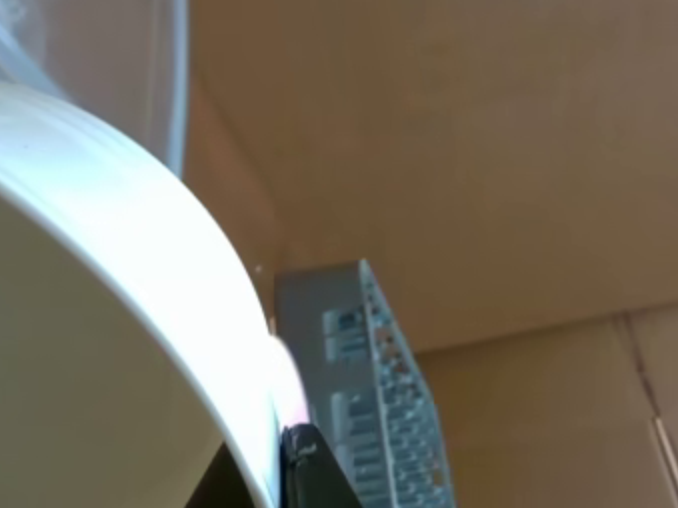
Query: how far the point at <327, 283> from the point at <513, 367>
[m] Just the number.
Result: 0.677
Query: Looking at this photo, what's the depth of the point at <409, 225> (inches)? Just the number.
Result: 36.6
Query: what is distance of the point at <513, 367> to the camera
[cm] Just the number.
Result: 129.6
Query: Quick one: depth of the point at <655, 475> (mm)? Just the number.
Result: 1141
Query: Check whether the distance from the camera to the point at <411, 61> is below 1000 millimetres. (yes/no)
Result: yes
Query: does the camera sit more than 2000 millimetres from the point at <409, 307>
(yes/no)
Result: no
